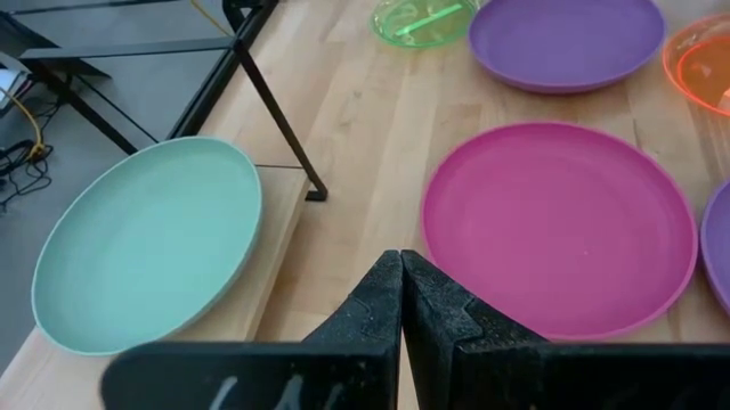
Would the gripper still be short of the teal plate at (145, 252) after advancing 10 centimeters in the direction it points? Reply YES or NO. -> YES
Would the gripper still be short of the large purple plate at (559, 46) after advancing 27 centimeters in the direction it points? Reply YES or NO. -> YES
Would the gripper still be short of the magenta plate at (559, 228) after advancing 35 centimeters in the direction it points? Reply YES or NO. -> NO
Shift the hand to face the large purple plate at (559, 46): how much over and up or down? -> Right 20.9 centimeters / up 8.7 centimeters
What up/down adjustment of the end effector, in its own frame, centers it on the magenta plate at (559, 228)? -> Down 6.2 centimeters
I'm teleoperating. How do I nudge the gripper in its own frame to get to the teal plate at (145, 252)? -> Left 20.2 centimeters / down 8.8 centimeters / forward 18.6 centimeters
